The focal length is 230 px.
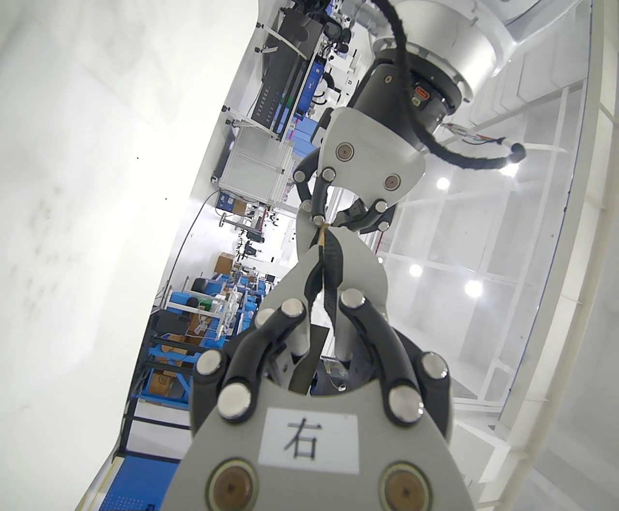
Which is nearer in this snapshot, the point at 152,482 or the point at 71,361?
the point at 71,361

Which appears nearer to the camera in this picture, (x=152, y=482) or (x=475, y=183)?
(x=152, y=482)

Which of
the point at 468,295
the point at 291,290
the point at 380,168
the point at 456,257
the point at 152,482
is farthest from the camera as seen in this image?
the point at 456,257

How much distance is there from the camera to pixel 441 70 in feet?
0.397

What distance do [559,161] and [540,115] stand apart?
91.2cm

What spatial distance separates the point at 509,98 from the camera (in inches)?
138.50

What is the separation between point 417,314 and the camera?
4166 millimetres

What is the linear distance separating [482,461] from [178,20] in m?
3.850

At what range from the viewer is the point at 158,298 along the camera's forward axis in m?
2.534

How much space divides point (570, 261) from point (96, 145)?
12.057 feet

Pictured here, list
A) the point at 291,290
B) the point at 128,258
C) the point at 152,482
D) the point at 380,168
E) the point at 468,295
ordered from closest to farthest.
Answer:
the point at 291,290 < the point at 380,168 < the point at 128,258 < the point at 152,482 < the point at 468,295

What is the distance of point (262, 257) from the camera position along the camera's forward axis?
5806 mm

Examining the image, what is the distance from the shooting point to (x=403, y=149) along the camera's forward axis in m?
0.144

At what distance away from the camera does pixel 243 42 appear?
432 millimetres

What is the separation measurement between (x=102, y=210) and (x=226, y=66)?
1.102ft

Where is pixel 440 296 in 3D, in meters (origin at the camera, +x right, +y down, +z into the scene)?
(2.068, 0.875, 3.852)

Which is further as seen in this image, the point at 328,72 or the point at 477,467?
the point at 328,72

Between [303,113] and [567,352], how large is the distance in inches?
158.61

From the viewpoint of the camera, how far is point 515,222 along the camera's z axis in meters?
3.195

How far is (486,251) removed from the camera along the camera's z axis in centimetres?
339.7

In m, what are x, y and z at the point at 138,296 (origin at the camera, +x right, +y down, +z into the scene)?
(-0.309, 0.091, 0.387)

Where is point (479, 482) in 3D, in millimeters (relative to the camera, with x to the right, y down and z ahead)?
(1778, 2611, 2306)

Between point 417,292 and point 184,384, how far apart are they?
12.772 feet
